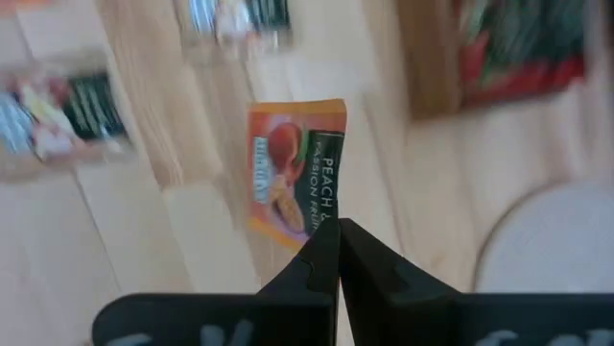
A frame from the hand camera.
Tell me which of the spot at <220, 99> and the orange sachet located at <293, 167> is more distant from the lens. Answer in JSON.
Answer: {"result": "spot at <220, 99>"}
From the orange sachet located at <293, 167>, how far is the spot at <504, 148>? I need it in centimeters. Answer in JSON.
Answer: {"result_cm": 21.5}
how far between the spot at <220, 99> and the spot at <137, 55>
I need it in centimeters. Answer in JSON.
Answer: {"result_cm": 5.8}
ok so the spot at <375, 27> and the spot at <64, 194>, which one is further away from the camera in this shot
Answer in JSON.
Answer: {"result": "spot at <375, 27>"}
Need to know the nearer one: the spot at <533, 116> or the spot at <124, 97>. Answer in JSON.
Answer: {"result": "spot at <124, 97>"}
What is the distance between the camera and the spot at <137, 55>? I need it in centimeters. Answer in JSON.
Answer: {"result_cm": 19.9}
Judge whether the spot at <504, 148> lies more than 10 centimeters away from the camera. Answer in JSON.
Answer: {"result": true}
Please estimate how far the spot at <533, 116> lies from the spot at <124, 97>. I need it in centimeters. Answer in JSON.
Answer: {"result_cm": 32.2}
